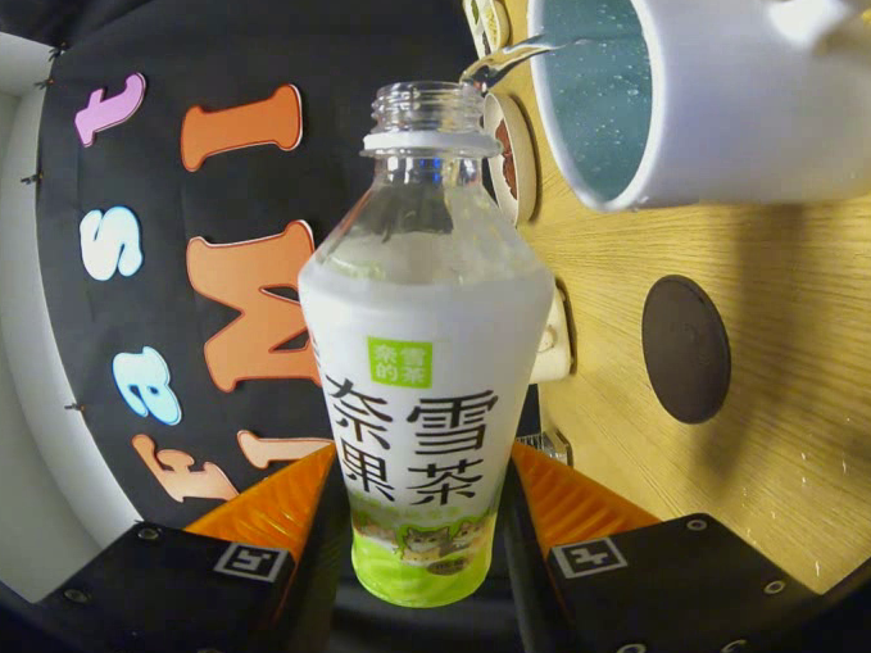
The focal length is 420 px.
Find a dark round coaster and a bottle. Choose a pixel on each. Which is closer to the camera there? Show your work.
Dark round coaster: at (683, 329), depth ≈ 20.0 cm
Bottle: at (426, 286), depth ≈ 7.8 cm
Compare the depths: 7.8 < 20.0
Closer: bottle
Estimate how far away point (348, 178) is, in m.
0.732
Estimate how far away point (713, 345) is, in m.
0.169
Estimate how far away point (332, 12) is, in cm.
72.6
